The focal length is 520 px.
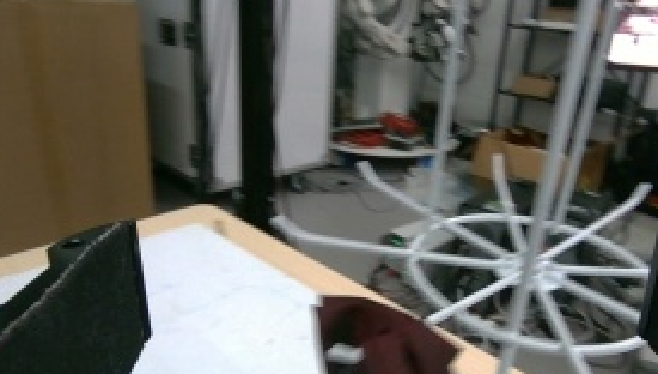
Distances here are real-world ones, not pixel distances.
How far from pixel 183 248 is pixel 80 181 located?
5.044ft

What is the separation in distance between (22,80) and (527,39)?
2766 millimetres

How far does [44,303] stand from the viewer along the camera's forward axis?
6.3cm

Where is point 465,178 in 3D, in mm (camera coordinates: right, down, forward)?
(801, -47, 3049)

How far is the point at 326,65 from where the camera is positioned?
2810 millimetres

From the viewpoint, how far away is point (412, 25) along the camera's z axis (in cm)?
333.8

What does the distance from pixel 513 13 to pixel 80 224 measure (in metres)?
2.60

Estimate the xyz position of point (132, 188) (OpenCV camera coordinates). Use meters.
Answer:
(-0.800, 0.006, 2.139)

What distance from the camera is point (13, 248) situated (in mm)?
1883

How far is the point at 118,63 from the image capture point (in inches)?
78.47

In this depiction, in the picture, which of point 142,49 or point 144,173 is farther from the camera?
point 142,49

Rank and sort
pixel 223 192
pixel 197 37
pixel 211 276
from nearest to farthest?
pixel 211 276 → pixel 197 37 → pixel 223 192

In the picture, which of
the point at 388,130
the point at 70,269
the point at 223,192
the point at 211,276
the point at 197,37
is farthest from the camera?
the point at 388,130

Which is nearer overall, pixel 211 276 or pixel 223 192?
pixel 211 276

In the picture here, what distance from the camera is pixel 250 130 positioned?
1518mm

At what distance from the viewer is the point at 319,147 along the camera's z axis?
293.6 centimetres

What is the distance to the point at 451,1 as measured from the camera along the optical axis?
10.876 ft

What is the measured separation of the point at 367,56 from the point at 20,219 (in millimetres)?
2184

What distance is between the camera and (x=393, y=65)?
3337mm

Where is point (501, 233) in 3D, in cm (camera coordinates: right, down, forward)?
(53.7, 14.6, 160.4)

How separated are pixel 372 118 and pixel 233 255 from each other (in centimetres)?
285.3

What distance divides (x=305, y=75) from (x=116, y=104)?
100.9cm

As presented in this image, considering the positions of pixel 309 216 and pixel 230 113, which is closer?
pixel 230 113
